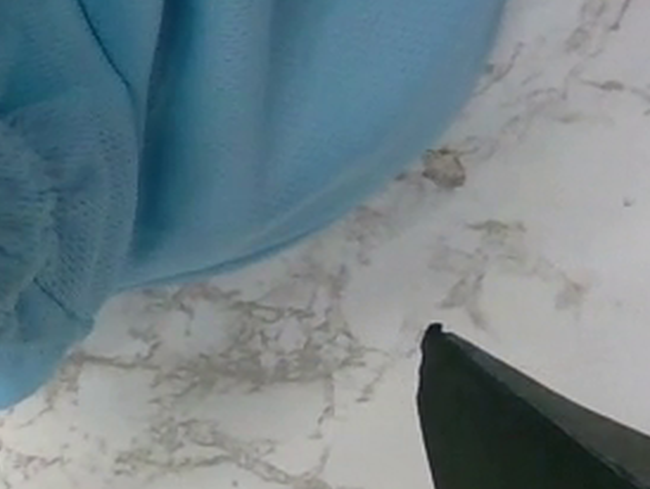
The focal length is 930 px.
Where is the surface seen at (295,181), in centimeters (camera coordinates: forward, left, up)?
(19.4, 0.7, 1.3)

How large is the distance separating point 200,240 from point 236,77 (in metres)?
0.04

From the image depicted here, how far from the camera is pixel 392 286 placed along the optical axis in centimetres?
24.7

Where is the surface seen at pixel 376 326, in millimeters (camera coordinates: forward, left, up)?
(249, -12, -21)

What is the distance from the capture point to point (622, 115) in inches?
9.67

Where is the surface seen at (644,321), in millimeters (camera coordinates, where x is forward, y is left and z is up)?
(263, -83, -20)

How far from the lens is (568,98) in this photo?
0.24 m

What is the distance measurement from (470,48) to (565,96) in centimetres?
5.3

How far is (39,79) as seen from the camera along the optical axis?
145 mm

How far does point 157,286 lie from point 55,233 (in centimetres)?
9.4

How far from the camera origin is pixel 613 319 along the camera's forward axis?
26.2 cm

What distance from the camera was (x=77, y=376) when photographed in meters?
0.24

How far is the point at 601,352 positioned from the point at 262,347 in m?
0.09

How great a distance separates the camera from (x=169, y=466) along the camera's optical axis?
0.25m

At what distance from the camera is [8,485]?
24.2cm

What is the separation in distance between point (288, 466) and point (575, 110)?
4.68 inches

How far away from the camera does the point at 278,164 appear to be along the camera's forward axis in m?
0.19

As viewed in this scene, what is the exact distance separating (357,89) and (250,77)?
25 millimetres
